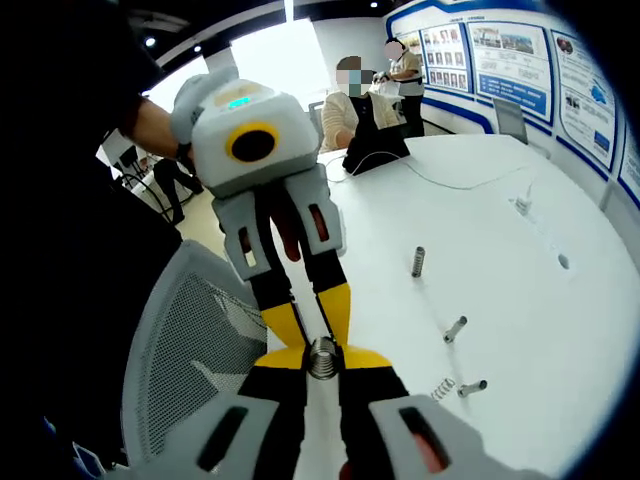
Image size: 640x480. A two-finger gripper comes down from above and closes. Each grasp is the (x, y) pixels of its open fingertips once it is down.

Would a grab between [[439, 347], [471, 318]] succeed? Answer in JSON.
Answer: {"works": true}

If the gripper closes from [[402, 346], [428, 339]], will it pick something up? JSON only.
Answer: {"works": false, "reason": "misses"}

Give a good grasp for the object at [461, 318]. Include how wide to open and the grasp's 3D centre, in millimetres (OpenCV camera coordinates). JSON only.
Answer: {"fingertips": [[443, 334], [465, 326]], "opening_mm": 33, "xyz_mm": [158, 100, 205]}

